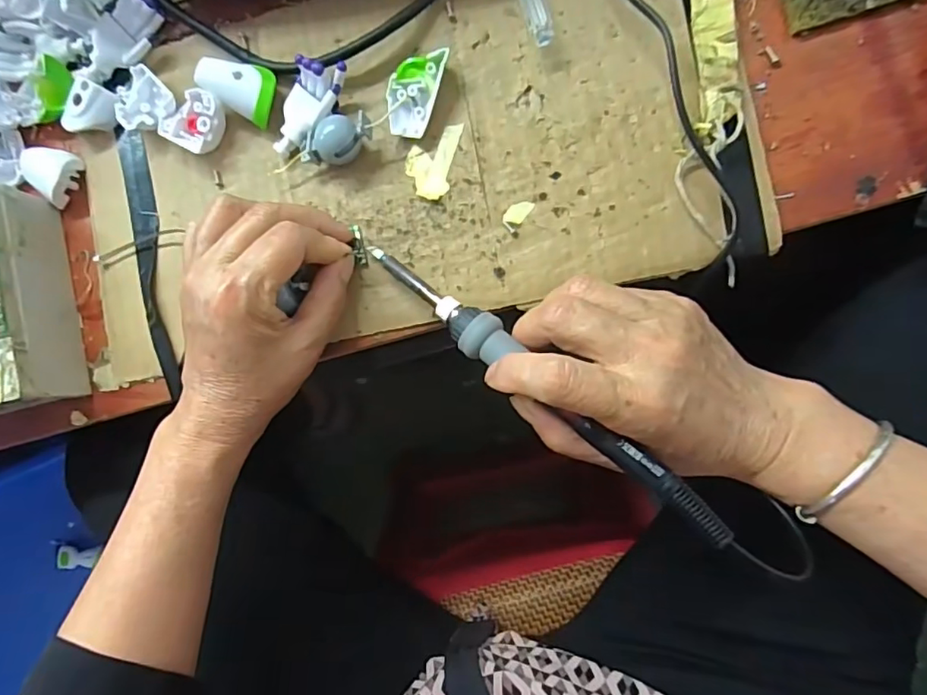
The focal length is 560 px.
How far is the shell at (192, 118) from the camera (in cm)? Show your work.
Endpoints: (213, 95), (173, 143)
True size ≈ 3.6 cm
Apparent size = √((213 − 173)² + (143 − 95)²) = 62 px
Depth = focal length × true size / apparent size = 560 × 3.6 / 62 = 32.5 cm
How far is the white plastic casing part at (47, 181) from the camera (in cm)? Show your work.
Endpoints: (20, 152), (77, 189)
True size ≈ 4.0 cm
Apparent size = √((77 − 20)² + (189 − 152)²) = 68 px
Depth = focal length × true size / apparent size = 560 × 4.0 / 68 = 32.9 cm
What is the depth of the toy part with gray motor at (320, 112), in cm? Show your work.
Endpoints: (320, 63), (320, 165)
True size ≈ 5.4 cm
Apparent size = 165 − 63 = 102 px
Depth = focal length × true size / apparent size = 560 × 5.4 / 102 = 29.6 cm
